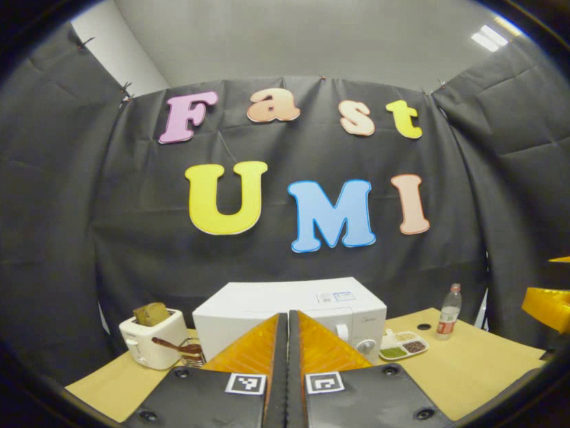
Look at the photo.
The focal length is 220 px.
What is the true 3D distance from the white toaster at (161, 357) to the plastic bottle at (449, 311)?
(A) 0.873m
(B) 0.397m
A
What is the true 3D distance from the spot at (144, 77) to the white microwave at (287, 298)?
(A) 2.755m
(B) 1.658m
A
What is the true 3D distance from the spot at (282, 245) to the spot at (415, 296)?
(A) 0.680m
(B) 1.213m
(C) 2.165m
A
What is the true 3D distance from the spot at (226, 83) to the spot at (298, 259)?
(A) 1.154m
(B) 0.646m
A
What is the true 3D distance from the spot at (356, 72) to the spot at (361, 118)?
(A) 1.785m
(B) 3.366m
A
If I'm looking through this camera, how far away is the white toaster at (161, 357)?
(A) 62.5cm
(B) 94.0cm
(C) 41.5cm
C
